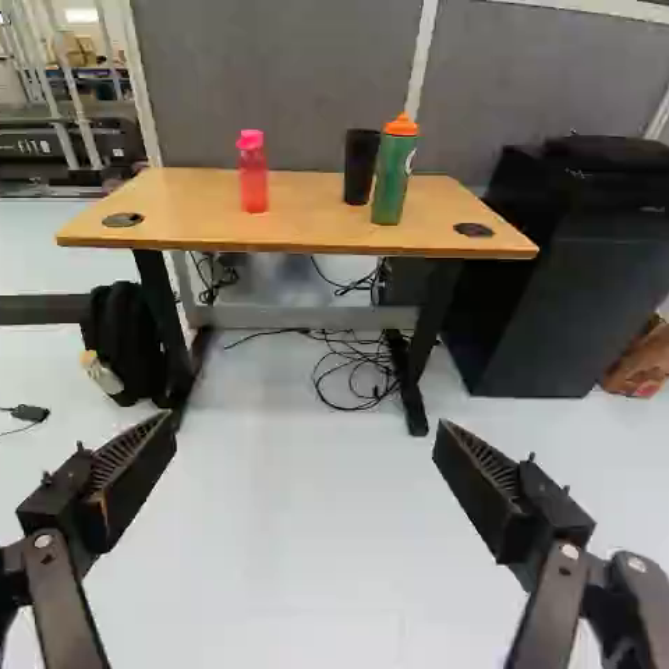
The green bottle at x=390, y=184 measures 8 cm across.
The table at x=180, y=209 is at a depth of 85 cm.
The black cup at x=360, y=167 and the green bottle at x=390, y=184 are 14 cm apart.
